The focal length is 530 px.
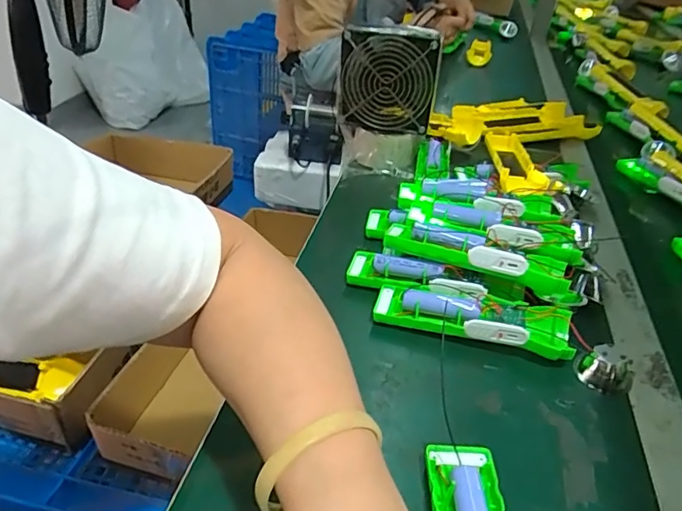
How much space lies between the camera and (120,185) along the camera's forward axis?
9.73 inches

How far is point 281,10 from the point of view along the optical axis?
123.3 cm

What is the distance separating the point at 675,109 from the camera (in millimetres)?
1105

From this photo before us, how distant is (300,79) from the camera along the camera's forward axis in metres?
1.20

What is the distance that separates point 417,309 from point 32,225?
31.3 cm

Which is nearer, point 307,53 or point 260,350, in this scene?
point 260,350

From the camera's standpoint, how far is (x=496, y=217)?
509 mm

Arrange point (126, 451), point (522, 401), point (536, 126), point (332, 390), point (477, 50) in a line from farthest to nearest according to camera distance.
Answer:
1. point (477, 50)
2. point (536, 126)
3. point (126, 451)
4. point (522, 401)
5. point (332, 390)

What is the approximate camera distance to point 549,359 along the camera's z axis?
430 mm

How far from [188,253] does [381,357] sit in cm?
22.3

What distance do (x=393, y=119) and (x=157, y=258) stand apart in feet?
1.64

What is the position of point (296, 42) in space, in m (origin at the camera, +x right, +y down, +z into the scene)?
(-0.103, -0.494, 1.221)

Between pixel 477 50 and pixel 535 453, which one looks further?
pixel 477 50

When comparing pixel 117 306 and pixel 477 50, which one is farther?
pixel 477 50

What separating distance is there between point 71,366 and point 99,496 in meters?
0.14

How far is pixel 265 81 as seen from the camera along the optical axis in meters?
1.91

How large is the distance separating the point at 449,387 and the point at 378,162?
36.7 cm

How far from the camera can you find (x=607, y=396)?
410 millimetres

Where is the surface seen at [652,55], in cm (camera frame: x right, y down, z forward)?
(79.0, -50.9, 133.8)

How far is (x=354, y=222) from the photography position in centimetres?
60.7

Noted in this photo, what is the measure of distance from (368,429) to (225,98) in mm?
1965

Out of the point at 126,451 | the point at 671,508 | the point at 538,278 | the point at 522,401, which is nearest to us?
the point at 671,508

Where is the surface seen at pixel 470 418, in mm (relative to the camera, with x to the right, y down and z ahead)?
(95, 120, 387)
